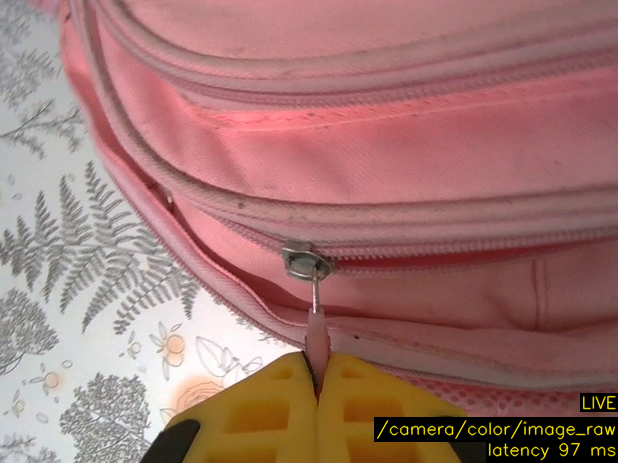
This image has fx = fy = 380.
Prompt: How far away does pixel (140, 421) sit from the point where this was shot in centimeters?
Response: 21.1

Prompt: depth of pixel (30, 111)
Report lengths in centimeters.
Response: 23.9

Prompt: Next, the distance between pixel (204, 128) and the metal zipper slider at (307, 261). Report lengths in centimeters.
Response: 5.0

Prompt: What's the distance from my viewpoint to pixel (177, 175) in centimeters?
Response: 11.1

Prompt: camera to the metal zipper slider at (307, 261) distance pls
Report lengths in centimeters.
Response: 10.5

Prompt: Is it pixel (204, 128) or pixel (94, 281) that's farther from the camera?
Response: pixel (94, 281)

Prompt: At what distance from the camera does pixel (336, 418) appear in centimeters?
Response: 6.3

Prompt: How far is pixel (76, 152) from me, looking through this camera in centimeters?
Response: 23.1

